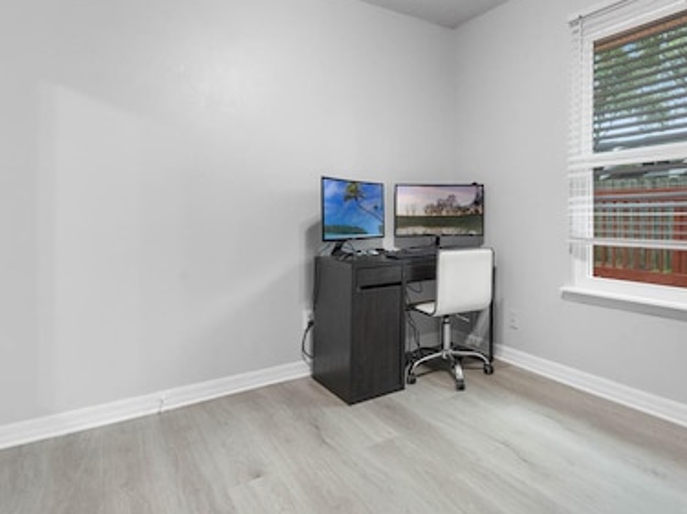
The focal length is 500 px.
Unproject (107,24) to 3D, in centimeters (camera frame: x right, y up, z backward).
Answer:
(-117, 121, -271)

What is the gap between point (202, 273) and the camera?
3.04 metres

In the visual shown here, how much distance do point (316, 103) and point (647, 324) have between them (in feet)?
7.88

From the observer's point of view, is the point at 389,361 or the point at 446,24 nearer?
the point at 389,361

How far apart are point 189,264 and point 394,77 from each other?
188 centimetres

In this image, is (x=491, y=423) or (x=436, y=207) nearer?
(x=491, y=423)

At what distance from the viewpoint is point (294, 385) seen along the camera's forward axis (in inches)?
127

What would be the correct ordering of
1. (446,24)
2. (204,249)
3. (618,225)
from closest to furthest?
(618,225)
(204,249)
(446,24)

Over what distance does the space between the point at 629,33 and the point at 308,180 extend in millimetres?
2125

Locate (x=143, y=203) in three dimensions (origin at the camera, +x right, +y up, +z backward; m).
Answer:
(-1.01, 0.30, -2.86)

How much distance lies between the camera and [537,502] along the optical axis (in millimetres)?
1841

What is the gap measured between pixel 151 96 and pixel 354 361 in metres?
1.80

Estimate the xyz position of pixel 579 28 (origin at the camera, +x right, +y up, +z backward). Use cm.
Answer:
(141, 137, -264)

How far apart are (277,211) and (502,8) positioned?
6.95 ft

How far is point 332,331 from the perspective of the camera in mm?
3052

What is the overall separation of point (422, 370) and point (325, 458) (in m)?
1.21

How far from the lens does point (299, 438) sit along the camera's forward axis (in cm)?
252

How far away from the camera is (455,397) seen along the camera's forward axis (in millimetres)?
2856

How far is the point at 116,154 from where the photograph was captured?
2.77 m

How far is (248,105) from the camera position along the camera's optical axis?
3.08m

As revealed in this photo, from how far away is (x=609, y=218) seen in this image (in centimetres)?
263

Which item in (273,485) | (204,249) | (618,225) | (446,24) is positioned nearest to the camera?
(273,485)

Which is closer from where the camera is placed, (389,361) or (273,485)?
(273,485)
